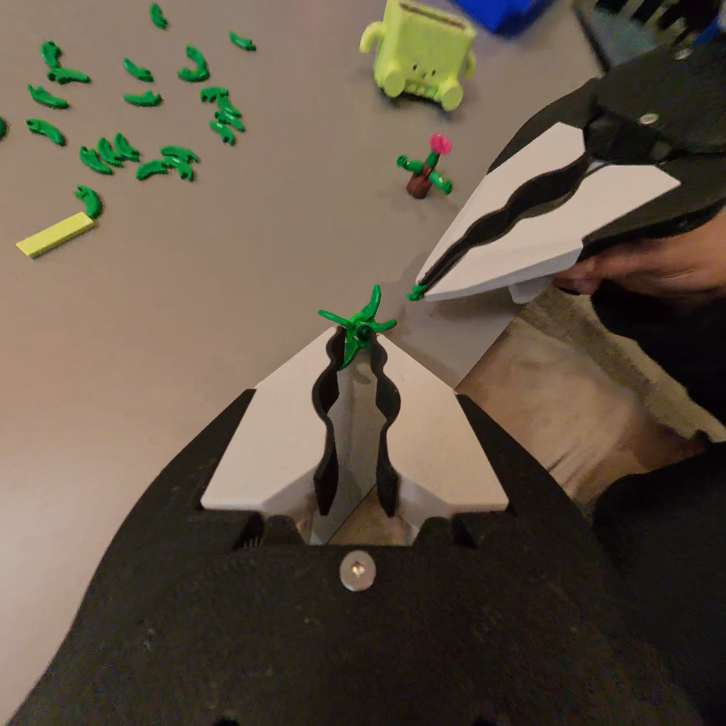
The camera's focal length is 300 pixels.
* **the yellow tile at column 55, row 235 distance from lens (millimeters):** 147
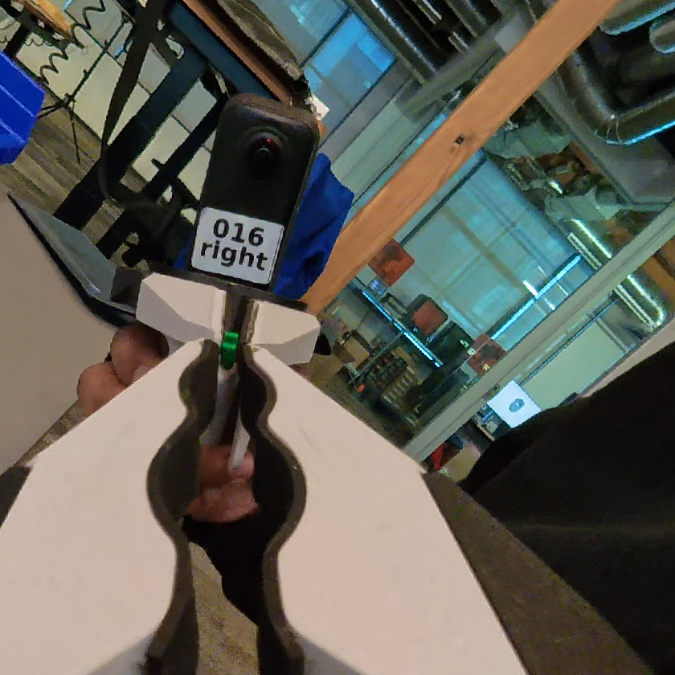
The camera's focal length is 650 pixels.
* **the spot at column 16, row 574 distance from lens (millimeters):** 70
